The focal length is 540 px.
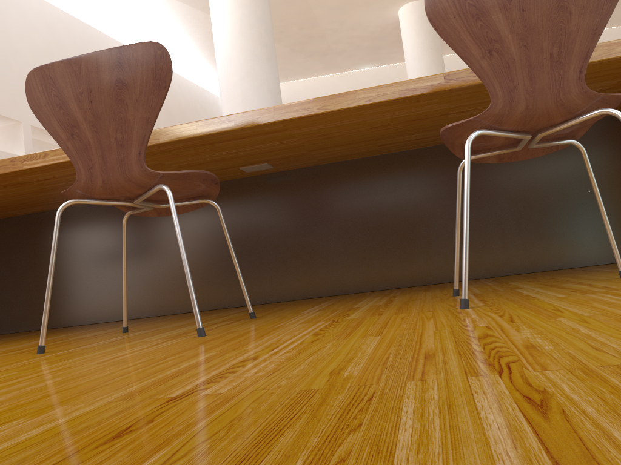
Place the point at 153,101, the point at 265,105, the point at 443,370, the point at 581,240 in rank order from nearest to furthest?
1. the point at 443,370
2. the point at 153,101
3. the point at 581,240
4. the point at 265,105

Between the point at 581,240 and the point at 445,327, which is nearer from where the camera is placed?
the point at 445,327

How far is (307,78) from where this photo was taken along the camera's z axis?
26.6 feet

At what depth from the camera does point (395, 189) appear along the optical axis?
7.25ft

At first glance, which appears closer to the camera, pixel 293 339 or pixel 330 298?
pixel 293 339

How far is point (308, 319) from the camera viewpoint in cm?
126

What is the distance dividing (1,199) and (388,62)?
647 centimetres

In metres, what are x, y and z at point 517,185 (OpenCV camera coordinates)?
(0.81, -0.18, 2.11)

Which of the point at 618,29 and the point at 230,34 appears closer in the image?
the point at 230,34

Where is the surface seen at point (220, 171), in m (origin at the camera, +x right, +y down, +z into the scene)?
(-0.36, -0.25, 2.17)

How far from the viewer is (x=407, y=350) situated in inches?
26.0

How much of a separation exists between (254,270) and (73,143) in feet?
3.74

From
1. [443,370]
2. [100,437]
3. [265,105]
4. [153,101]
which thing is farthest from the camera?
[265,105]

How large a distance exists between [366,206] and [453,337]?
5.05 feet

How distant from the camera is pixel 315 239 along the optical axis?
2.27 metres

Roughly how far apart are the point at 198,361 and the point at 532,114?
2.68 feet

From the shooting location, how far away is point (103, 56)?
126cm

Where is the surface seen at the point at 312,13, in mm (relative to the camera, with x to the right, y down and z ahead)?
(17, -2502, 6121)

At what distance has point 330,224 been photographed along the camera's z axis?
7.42 ft

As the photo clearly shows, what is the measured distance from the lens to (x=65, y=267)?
252cm

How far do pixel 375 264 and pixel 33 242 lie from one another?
1.63 meters

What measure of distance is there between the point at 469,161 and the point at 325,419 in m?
0.82

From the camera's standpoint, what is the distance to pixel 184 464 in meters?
0.34
